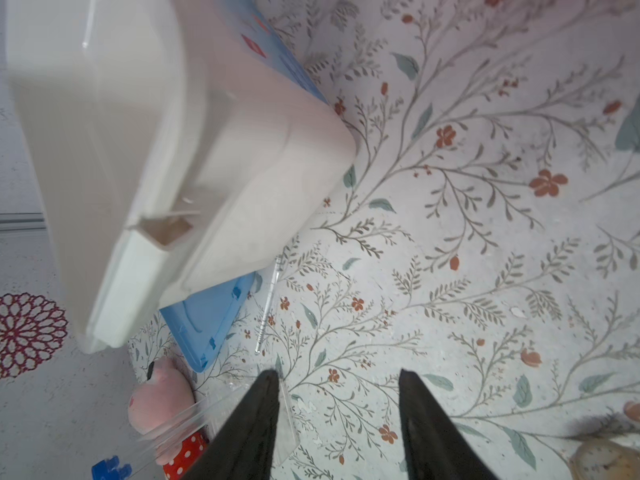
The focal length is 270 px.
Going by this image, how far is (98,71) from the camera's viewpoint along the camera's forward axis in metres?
0.324

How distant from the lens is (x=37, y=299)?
2.234 ft

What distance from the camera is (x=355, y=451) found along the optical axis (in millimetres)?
293

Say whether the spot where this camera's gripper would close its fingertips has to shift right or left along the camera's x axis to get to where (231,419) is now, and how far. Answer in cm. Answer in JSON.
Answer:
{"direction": "left", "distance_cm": 2.9}

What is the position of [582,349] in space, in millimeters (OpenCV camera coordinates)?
(174, 68, 166)

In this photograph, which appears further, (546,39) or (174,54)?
(546,39)

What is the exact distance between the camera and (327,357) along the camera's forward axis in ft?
0.993

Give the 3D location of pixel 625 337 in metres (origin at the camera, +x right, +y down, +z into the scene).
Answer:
(0.189, 0.056, 0.153)

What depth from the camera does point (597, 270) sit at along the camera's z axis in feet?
0.516

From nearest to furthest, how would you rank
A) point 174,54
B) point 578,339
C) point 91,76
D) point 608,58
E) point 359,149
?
point 174,54, point 608,58, point 578,339, point 359,149, point 91,76

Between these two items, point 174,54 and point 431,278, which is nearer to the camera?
point 174,54

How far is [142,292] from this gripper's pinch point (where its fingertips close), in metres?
0.106

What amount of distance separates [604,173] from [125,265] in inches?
10.58

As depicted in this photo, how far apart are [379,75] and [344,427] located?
1.107 ft

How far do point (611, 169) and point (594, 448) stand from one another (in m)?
0.166

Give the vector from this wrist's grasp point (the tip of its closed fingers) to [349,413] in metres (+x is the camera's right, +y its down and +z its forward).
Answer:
(0.027, 0.127, 0.197)

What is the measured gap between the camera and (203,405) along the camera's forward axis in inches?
19.04

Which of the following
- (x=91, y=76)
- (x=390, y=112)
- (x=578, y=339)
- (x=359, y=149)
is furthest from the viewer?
(x=91, y=76)

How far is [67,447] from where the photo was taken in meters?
0.614

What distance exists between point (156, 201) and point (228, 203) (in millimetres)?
51

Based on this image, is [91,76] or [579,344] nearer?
[579,344]

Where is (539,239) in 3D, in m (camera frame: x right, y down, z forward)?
(0.151, 0.000, 0.173)

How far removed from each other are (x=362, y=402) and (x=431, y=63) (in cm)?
30.2

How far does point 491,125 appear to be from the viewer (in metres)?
0.183

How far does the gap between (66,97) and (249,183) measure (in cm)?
30.9

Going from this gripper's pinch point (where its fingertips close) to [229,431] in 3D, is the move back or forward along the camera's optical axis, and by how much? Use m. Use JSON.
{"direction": "back", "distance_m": 0.026}

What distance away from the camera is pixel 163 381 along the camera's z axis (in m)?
0.464
